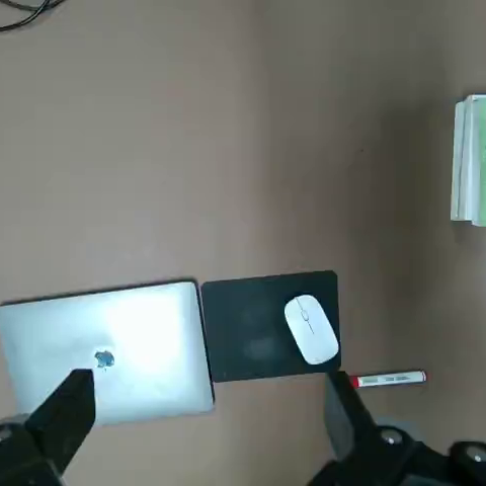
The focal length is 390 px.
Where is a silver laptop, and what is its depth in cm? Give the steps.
Position in the image: (141, 338)
Endpoints: (9, 371), (204, 345)
Span in the image = √((204 − 9)² + (371 − 345)²) = 197 px
Actual span ≈ 30.6 cm
Depth = focal length × actual span ÷ span in the image = 390 × 30.6 ÷ 197 = 60.6 cm
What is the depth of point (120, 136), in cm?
56.3
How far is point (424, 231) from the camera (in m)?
0.596
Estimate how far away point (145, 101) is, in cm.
55.8
